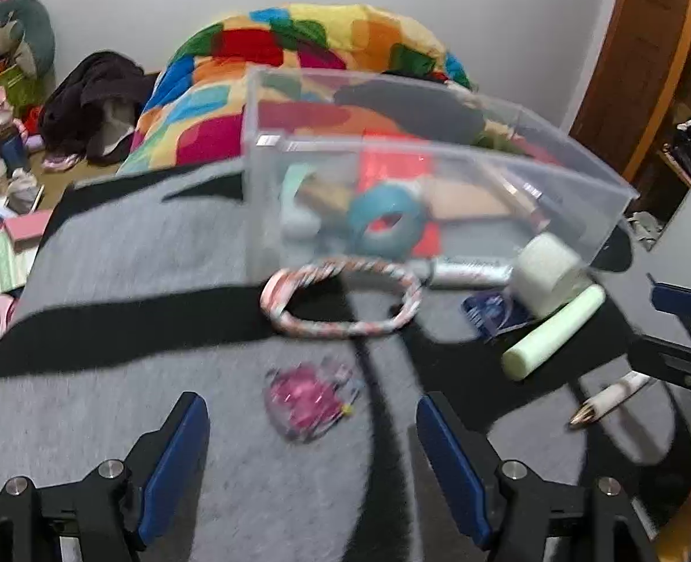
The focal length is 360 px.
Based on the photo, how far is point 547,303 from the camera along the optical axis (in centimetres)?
15.6

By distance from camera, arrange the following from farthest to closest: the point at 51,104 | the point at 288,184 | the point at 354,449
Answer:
the point at 51,104 > the point at 288,184 > the point at 354,449

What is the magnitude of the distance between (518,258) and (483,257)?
1.25 inches

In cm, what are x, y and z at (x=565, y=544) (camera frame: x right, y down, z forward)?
(9.0, 9.9, 9.0)

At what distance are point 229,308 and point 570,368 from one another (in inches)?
6.86

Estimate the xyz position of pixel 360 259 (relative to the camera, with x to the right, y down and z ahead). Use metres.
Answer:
(0.007, -0.010, 0.170)

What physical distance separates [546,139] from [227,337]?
30.4 cm

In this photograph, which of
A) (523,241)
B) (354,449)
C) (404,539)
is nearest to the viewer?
(404,539)

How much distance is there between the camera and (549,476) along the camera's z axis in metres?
0.113

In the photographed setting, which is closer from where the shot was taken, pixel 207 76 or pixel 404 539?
pixel 404 539

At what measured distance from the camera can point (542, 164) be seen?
6.30 inches

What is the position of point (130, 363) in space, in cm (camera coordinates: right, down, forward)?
(-8.8, 3.3, 12.5)

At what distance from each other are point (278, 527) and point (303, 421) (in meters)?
0.041

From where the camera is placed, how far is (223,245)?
7.29 inches

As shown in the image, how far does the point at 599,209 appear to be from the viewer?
0.617 ft

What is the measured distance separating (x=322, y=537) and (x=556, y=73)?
2593 mm

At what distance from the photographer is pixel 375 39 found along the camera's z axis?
745mm

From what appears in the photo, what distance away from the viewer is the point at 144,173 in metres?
0.244

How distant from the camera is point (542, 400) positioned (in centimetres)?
14.1

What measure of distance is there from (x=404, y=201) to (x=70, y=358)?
167 mm

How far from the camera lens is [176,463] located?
0.076m

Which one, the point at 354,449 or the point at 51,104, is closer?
the point at 354,449

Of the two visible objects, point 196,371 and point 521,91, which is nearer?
point 196,371
